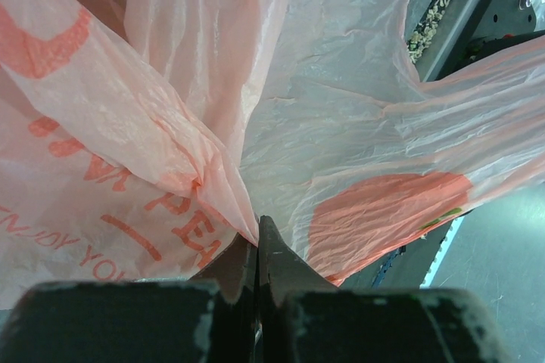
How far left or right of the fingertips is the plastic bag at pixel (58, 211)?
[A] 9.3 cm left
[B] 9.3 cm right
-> [A]
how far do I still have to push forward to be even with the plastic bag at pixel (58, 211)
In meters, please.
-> 0.006 m
